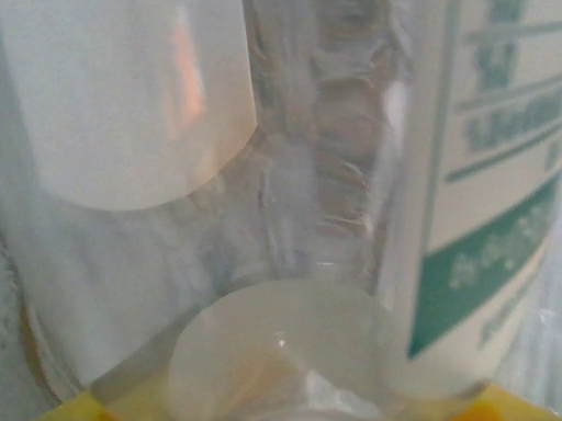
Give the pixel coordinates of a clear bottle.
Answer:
(314, 175)

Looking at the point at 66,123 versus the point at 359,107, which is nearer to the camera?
the point at 66,123

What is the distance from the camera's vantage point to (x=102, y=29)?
82 mm

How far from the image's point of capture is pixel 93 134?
0.084 metres

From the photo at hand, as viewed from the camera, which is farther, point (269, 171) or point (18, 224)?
point (269, 171)

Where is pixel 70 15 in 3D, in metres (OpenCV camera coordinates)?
(-0.038, -0.036, 0.079)

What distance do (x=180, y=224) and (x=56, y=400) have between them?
44 mm

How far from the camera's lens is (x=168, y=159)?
9.3 centimetres

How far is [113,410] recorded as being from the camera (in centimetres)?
6.9

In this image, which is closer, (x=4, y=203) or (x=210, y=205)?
(x=4, y=203)

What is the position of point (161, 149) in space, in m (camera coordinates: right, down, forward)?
(-0.025, -0.013, 0.092)

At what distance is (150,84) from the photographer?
0.089 m

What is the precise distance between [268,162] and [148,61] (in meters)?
0.035

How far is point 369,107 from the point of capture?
0.393 ft

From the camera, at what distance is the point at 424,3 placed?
124mm

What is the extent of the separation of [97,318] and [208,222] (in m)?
0.031

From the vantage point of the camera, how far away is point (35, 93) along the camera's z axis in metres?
0.078

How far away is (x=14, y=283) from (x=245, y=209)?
0.163 feet
